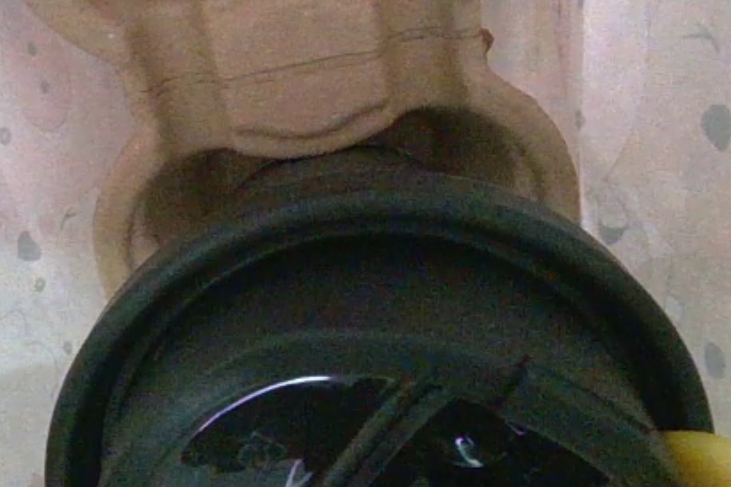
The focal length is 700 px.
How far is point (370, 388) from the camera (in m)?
0.072
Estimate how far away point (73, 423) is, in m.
0.090
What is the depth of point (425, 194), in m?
0.083
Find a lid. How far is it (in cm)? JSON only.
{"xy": [369, 411], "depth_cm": 7.2}
